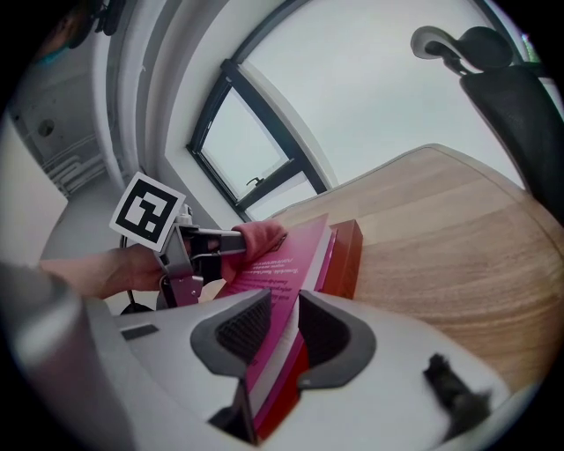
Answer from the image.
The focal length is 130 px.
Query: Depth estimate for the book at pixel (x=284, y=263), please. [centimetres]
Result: 15 centimetres.
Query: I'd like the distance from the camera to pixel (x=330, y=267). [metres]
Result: 0.14 metres.
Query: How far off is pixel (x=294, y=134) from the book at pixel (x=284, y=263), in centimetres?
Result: 82 centimetres.
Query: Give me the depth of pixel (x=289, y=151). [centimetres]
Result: 78 centimetres.
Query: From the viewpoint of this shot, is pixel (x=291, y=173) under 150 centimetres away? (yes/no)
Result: Yes.
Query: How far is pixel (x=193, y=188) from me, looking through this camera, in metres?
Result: 1.12 metres.
